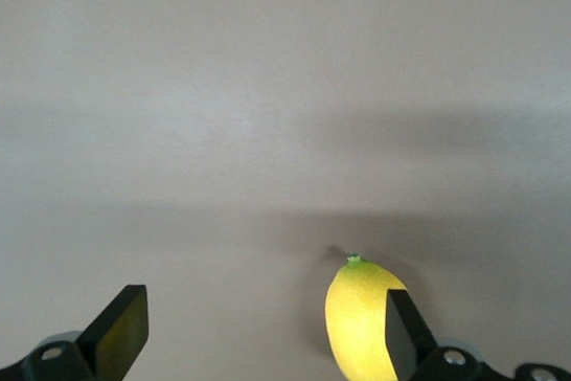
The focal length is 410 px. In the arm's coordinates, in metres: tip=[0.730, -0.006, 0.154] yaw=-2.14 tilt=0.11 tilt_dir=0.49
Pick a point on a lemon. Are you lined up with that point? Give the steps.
Lemon: pixel (356, 303)
Where the gripper would land: (299, 229)
Offset right in the picture ≈ 0.041 m
Offset up in the picture ≈ -0.038 m
Picture right, in the arm's axes = (cos(yaw), sin(yaw)) = (cos(-2.14), sin(-2.14)) = (-0.539, -0.842)
Picture up, in the arm's axes = (-sin(yaw), cos(yaw)) = (0.842, -0.539)
Move = offset right · picture right + offset up · picture up = 0.041 · (-0.539, -0.842) + (-0.038) · (0.842, -0.539) = (-0.054, -0.014) m
Target = tip + move = (0.730, -0.006) + (-0.054, -0.014) = (0.676, -0.020) m
Length of the move = √((-0.054)² + (-0.014)²) = 0.056 m
Lined up (within 0.02 m)? 0.056 ≥ 0.02, so no
